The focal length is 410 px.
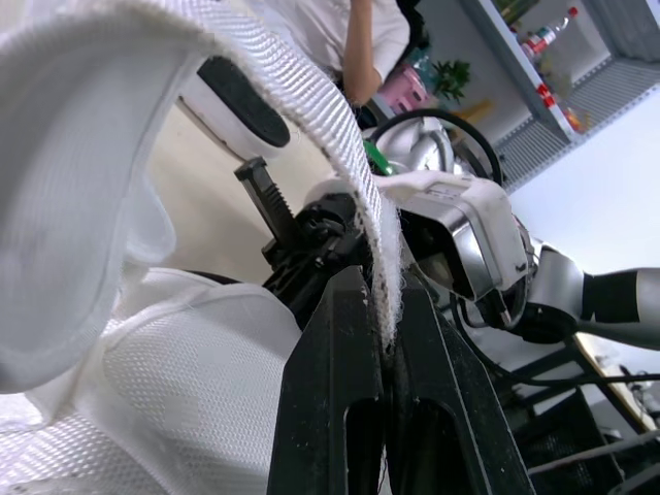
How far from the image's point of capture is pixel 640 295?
290mm

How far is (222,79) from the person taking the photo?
0.32m

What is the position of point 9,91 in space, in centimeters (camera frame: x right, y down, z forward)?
(-5.3, -2.5, 6.6)

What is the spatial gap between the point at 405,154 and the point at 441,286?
81mm

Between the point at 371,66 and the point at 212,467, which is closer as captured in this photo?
the point at 212,467

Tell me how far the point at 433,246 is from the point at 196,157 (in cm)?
19.4

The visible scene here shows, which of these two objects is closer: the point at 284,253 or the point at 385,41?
the point at 284,253

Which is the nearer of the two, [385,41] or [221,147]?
[221,147]

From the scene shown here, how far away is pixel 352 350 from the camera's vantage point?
0.06m

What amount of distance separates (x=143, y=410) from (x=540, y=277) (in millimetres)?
300

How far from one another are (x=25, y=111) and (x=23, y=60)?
1.0 centimetres

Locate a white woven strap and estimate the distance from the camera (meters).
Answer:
(268, 93), 0.061 meters

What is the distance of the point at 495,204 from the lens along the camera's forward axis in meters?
0.15

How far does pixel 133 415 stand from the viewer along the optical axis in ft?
0.29

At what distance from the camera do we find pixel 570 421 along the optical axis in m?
0.48

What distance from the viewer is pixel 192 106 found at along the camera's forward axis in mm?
308

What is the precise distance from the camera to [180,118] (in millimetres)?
296

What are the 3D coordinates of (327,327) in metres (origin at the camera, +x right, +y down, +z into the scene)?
(-0.001, 0.014, 0.068)
